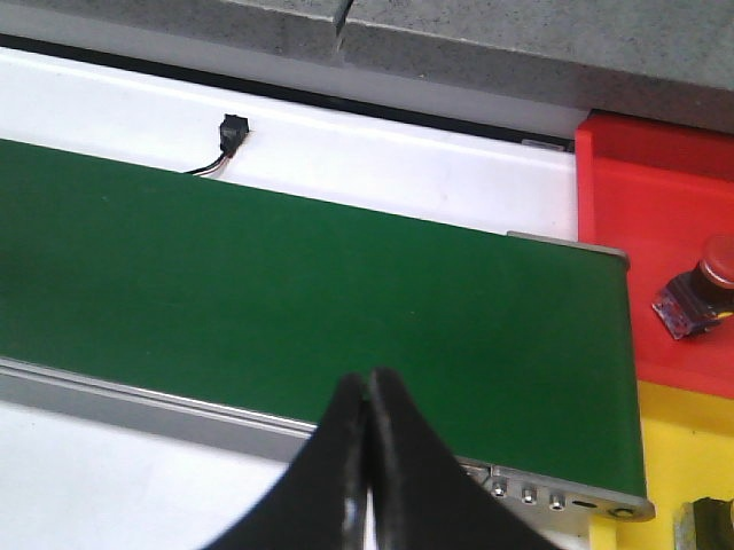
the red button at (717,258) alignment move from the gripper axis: right by 8.5 inches, then down by 2.0 inches
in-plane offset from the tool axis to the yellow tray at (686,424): right by 8.0 inches, then down by 6.1 inches
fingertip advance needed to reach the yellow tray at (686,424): 8.2 inches
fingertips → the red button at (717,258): 12.8 inches
